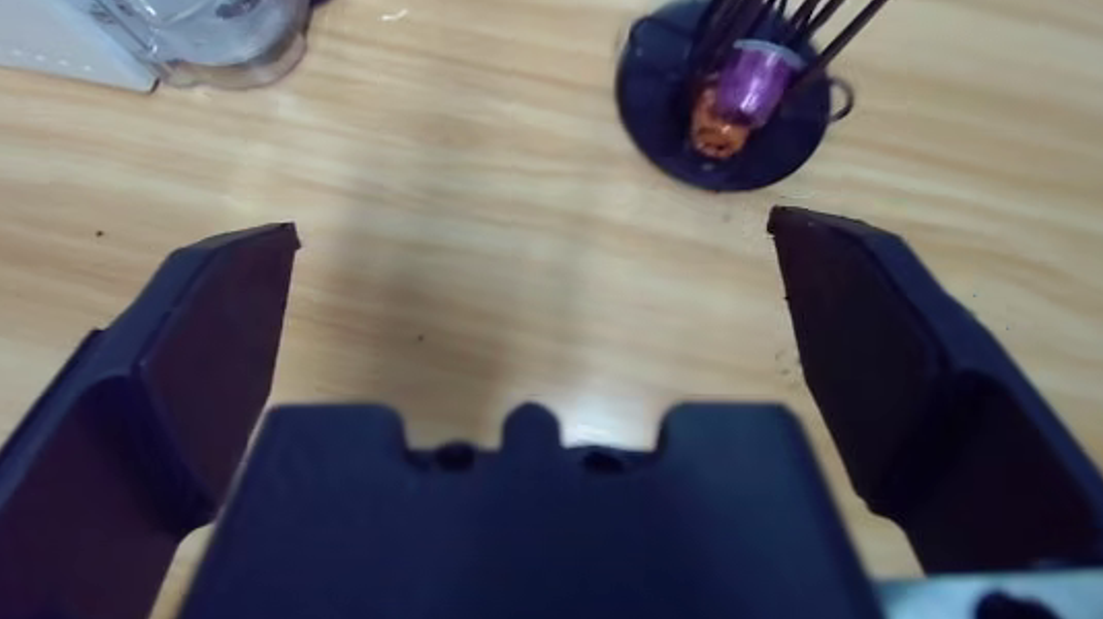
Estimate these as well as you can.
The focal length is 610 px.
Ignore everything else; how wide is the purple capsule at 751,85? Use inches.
1.0 inches.

